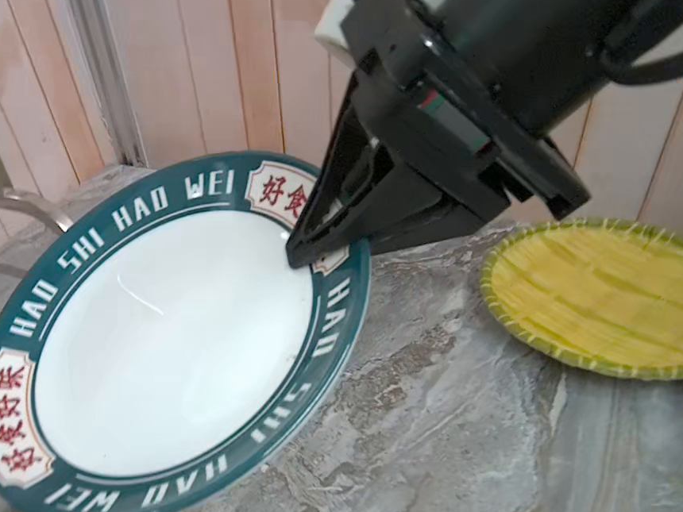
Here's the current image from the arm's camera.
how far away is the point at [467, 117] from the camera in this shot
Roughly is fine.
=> around 18cm
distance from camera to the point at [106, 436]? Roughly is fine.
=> around 21cm
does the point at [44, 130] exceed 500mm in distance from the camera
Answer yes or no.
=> yes
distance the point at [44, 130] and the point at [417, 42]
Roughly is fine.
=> around 66cm
